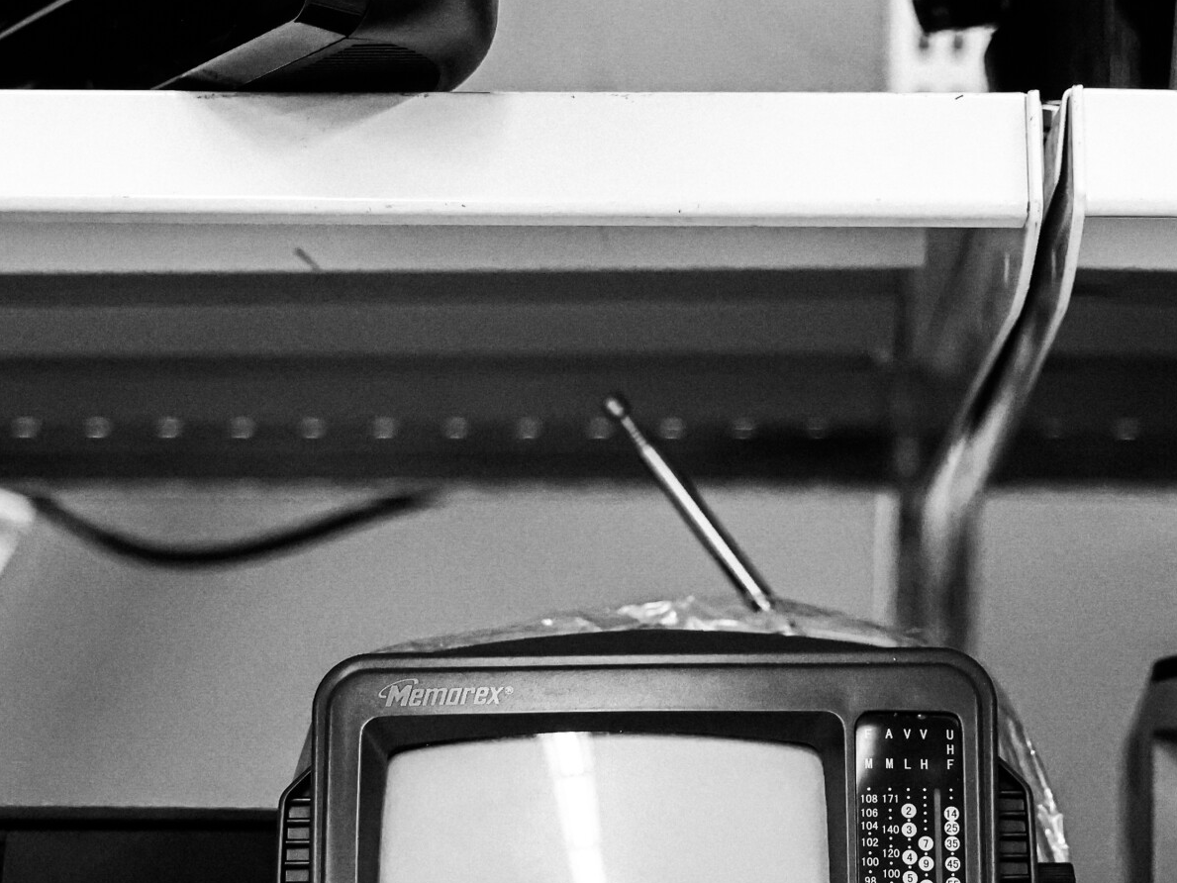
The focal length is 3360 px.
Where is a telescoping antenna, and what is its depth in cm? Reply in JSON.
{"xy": [693, 510], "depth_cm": 87.6}
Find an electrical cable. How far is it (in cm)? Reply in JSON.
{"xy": [231, 549], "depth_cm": 99.4}
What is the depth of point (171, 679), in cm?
99.0
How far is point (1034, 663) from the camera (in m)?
0.993
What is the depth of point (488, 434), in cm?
99.2
